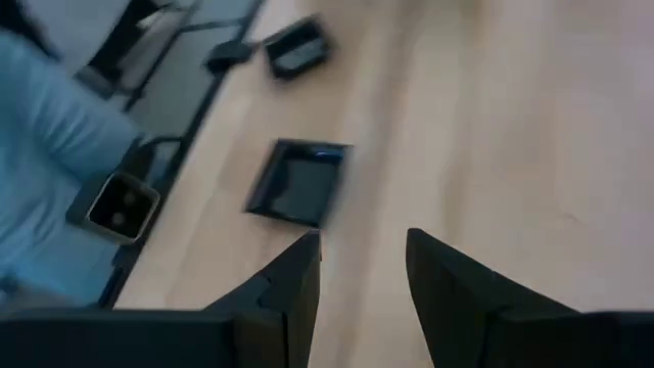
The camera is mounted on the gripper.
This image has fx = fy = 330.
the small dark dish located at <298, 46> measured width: 6 cm.
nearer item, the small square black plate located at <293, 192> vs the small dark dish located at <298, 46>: The small square black plate.
